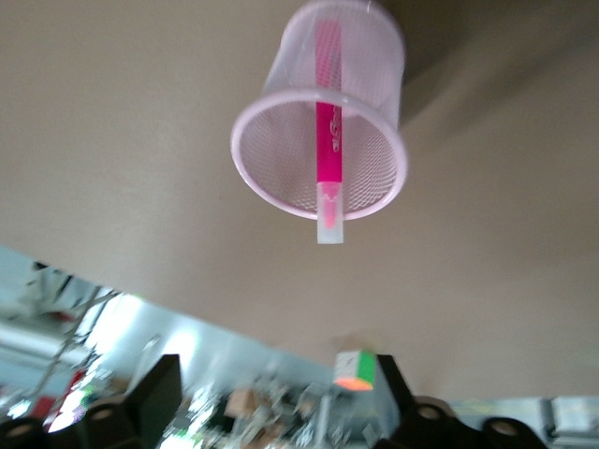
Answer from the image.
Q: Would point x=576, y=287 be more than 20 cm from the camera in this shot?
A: yes
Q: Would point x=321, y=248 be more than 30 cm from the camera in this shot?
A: yes
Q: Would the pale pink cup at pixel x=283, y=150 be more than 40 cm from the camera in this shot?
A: no
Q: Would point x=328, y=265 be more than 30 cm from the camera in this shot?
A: yes
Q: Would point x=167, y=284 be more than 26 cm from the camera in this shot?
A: yes
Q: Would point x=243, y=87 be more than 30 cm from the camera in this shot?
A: no
